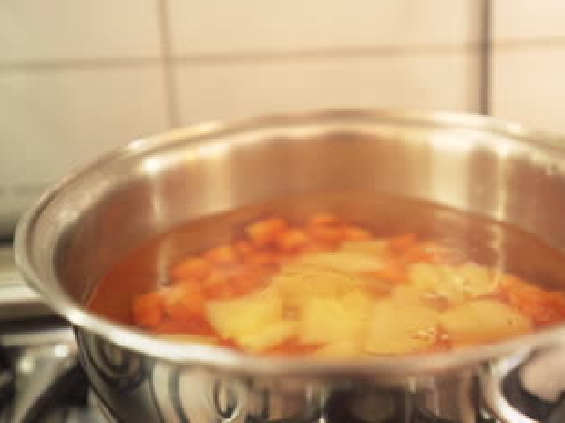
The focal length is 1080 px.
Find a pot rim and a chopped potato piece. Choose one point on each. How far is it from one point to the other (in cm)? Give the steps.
Pot rim: pixel (352, 367), depth ≈ 32.0 cm
Chopped potato piece: pixel (483, 321), depth ≈ 41.9 cm
Offset in the image plane ≈ 5.2 cm
Depth offset = 41.9 − 32.0 = 9.9 cm
Distance = √(offset in the image plane² + depth offset²) = √(5.2² + 9.9²) = 11.2 cm
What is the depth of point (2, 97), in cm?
55.4
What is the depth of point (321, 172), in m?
0.52
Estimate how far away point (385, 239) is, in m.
0.49
